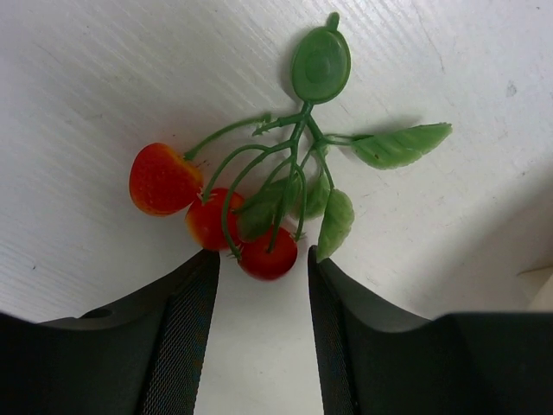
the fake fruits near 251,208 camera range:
12.6 cm.
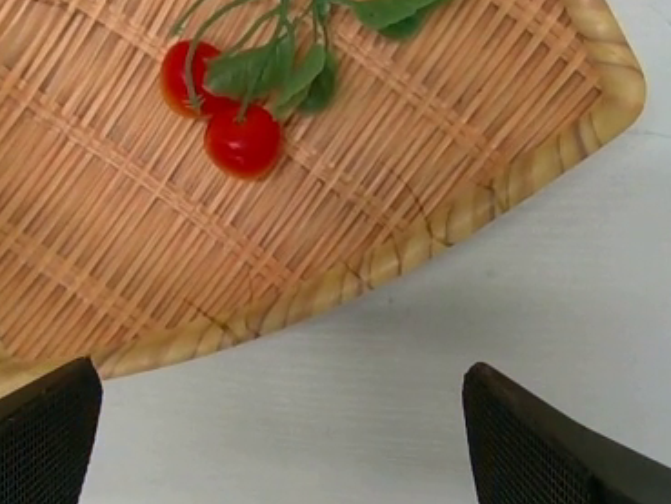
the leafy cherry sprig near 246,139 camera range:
23.3 cm.
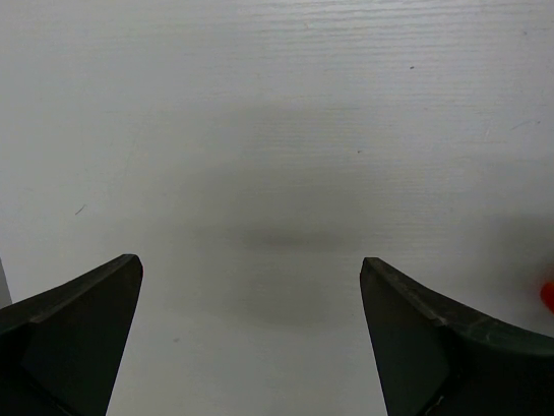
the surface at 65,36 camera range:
27.6 cm.
